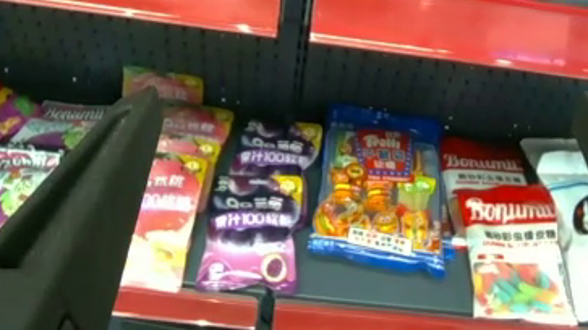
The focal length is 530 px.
Pick the farther one: pixel (421, 125) or pixel (209, 321). Answer in JSON. -> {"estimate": "pixel (421, 125)"}
What depth does the camera see pixel (321, 123) at in cm? Answer in JSON. -> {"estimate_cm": 78.0}
What's the range from the camera to pixel (425, 224) in cm? Answer in JSON. -> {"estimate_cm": 64.2}
Quick one: pixel (415, 309) nearer the lens than pixel (428, 18)? Answer in JSON. -> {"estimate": false}
Tell me how far into the scene pixel (206, 246) sits, measured from the camera. Measure in cm. Answer in JSON. -> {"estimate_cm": 62.7}
In three-dimensional space, how far apart are pixel (321, 123) and pixel (206, 246) in cm? Answer in JSON. -> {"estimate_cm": 25.9}
What's the as-the-crow-flies distance from pixel (425, 224) to pixel (415, 309) in cm? Answer in JSON. -> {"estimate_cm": 10.3}
